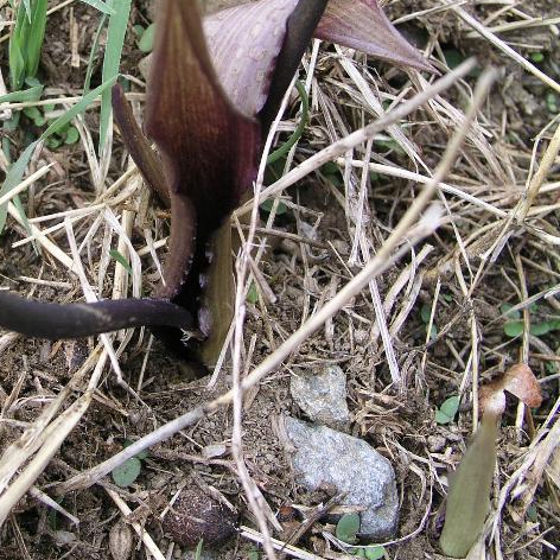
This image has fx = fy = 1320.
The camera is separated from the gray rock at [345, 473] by 32.6 centimeters.
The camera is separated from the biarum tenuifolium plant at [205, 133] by 28.6 centimeters.
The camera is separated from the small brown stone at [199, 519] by 31.7 centimeters.
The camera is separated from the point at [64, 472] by 31.8 centimeters.
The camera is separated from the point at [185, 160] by 29.5 centimeters.
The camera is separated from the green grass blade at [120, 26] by 36.0 centimeters.
